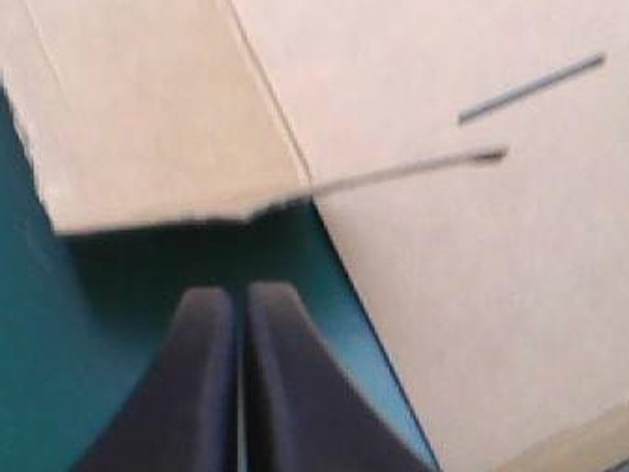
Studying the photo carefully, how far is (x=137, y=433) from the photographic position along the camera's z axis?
8.4 centimetres

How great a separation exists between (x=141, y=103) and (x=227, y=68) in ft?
0.112

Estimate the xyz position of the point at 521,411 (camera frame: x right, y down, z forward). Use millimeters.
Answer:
(64, 53, 307)

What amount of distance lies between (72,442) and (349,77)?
0.155 meters

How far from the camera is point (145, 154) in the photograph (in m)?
0.316

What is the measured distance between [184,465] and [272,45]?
27.1cm

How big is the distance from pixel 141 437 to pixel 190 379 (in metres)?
0.011

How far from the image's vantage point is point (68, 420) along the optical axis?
0.298 metres

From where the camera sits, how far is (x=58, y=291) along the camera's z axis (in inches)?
12.11

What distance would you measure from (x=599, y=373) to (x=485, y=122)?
8.9 centimetres

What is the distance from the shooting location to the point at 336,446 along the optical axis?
83 mm

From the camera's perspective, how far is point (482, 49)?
0.338 metres

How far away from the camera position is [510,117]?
1.089 feet

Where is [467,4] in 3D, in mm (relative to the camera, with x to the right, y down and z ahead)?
(57, -86, 343)

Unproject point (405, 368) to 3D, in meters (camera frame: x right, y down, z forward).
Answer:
(0.028, 0.041, 0.308)

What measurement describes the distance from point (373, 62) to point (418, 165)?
4.2 cm

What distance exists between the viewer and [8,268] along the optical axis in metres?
0.308

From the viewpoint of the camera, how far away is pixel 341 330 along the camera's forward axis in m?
0.311
